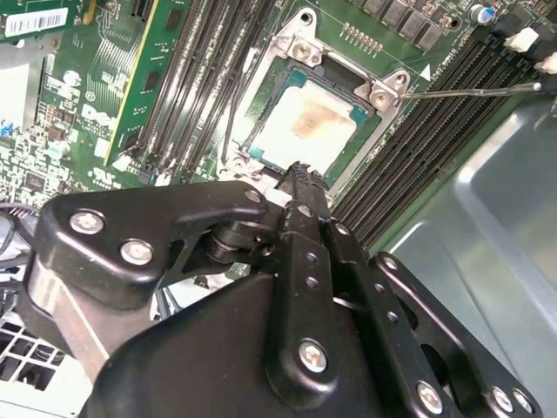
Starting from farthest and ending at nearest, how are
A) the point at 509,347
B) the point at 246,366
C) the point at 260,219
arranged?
1. the point at 509,347
2. the point at 260,219
3. the point at 246,366

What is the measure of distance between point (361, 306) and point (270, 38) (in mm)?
134

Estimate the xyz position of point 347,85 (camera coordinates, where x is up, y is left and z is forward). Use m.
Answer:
(0.062, -0.036, 0.176)

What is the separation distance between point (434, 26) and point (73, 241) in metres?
0.168

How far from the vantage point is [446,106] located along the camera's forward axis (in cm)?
17.8

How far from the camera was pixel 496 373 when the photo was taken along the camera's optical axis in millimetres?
88

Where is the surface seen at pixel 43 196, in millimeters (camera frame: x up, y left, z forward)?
(7, 152, 223)

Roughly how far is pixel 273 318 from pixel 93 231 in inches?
1.58

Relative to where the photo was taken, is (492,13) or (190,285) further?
(190,285)

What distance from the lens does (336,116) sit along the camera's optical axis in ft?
0.587

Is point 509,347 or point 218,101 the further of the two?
point 218,101

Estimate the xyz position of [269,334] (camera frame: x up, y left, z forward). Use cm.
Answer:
(-2.5, 0.1, 6.8)

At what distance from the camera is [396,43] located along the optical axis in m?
0.165

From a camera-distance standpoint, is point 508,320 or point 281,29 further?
point 281,29

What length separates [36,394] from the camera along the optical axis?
0.214 metres

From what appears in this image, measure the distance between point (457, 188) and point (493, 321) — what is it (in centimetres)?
8.1

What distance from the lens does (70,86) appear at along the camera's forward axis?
0.597ft

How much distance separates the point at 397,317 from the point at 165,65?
151 millimetres

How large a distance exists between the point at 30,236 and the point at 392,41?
0.261 m

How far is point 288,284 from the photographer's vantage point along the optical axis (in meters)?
0.078

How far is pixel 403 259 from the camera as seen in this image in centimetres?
21.7

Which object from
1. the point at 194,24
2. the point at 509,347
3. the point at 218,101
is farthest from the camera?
the point at 218,101

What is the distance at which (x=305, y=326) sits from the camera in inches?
2.66
